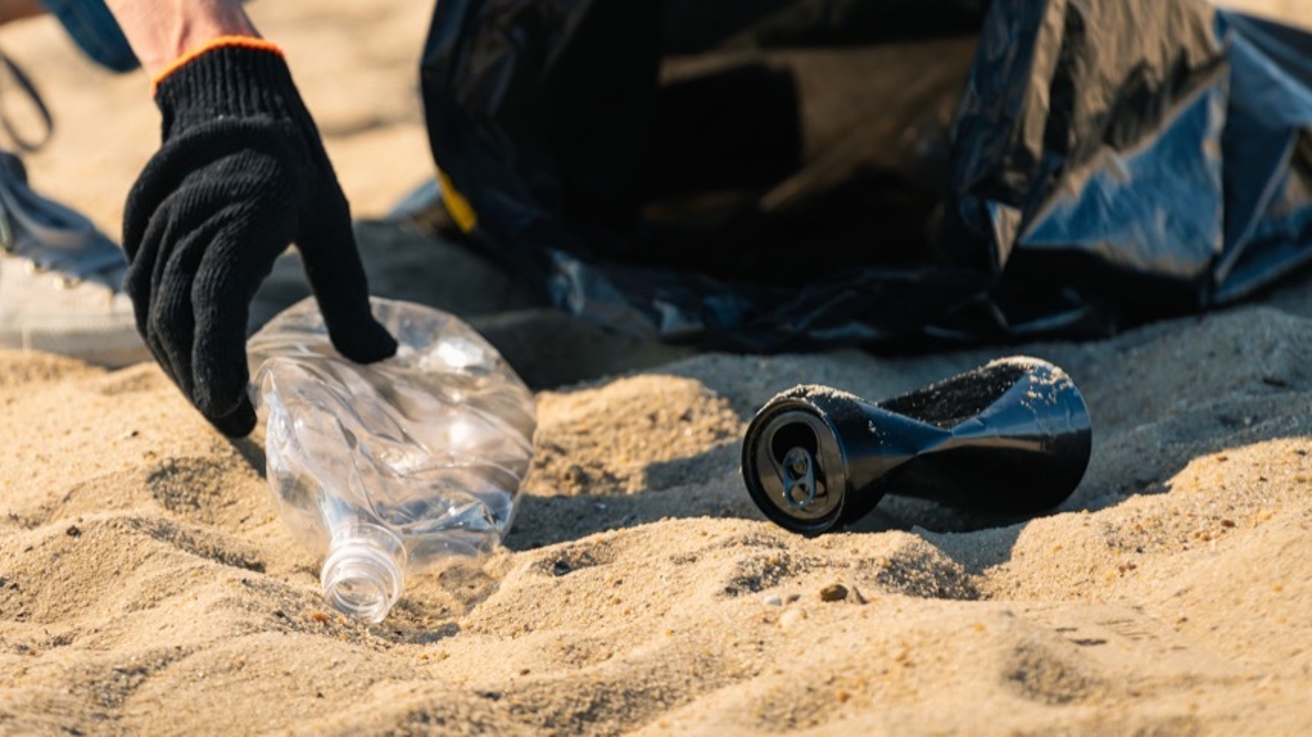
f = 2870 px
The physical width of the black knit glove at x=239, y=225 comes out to 0.088 metres.
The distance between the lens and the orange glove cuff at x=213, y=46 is 1.130 metres.
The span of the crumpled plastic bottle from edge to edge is 0.111 metres.
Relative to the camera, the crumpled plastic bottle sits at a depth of 1.174 metres.
